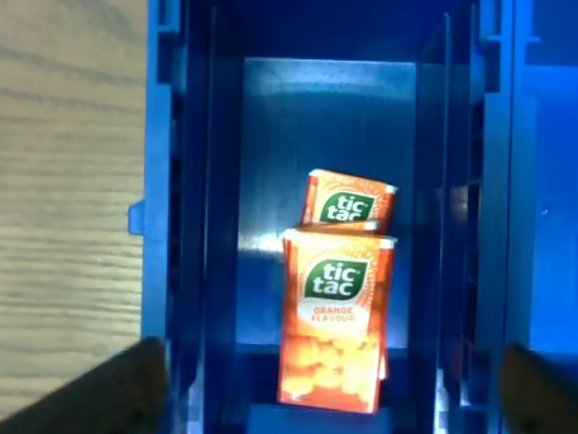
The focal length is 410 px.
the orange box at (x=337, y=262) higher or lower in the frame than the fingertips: higher
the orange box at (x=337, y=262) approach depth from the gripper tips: 52 millimeters
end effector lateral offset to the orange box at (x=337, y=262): 1 millimeter right
